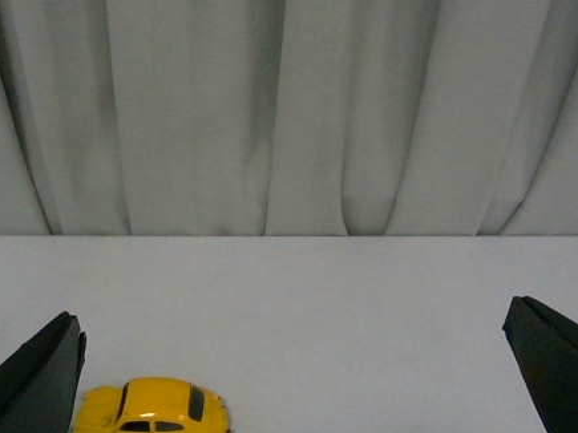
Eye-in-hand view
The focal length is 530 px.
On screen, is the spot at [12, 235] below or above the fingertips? above
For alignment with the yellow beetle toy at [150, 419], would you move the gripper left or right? left
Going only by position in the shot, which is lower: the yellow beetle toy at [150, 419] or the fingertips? the yellow beetle toy at [150, 419]
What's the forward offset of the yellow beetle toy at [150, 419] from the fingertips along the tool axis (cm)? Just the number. 14.0
